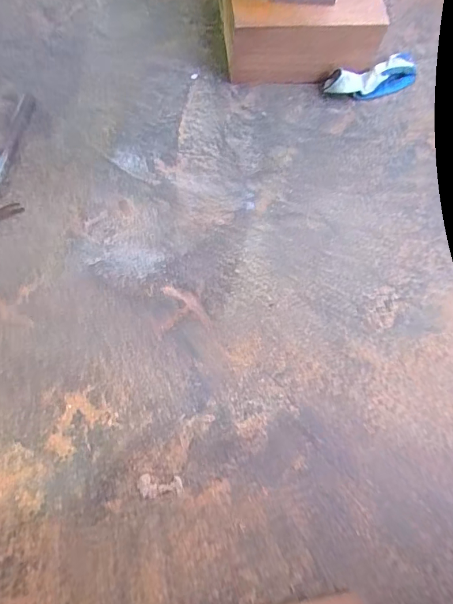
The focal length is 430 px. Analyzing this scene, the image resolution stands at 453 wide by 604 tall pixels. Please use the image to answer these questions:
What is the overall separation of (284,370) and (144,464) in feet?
0.784

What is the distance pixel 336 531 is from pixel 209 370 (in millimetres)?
272

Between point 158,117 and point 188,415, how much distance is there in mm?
548

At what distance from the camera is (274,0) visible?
73.5cm

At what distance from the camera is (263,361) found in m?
0.646

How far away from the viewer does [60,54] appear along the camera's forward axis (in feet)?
2.836

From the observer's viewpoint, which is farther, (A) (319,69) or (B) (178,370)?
(A) (319,69)

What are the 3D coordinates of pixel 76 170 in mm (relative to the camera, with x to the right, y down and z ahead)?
(-269, -235, 767)

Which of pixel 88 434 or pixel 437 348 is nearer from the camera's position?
pixel 88 434

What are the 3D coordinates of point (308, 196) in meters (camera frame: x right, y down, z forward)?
(0.142, -0.183, 0.744)

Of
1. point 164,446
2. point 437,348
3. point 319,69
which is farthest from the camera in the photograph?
point 319,69

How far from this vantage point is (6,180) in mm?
739

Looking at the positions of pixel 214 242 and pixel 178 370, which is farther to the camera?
pixel 214 242

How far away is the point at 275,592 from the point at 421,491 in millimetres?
237

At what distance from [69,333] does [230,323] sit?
24.6 centimetres

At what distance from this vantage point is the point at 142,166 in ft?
2.518

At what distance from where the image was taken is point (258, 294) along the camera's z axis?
682 millimetres

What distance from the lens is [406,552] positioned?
0.557 m

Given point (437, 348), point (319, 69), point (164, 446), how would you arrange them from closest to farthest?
point (164, 446) → point (437, 348) → point (319, 69)

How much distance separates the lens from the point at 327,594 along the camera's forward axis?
20.53 inches

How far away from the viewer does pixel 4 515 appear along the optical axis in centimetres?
56.0

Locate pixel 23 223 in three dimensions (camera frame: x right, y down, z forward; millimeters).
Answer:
(-344, -133, 724)

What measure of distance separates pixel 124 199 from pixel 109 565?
549mm
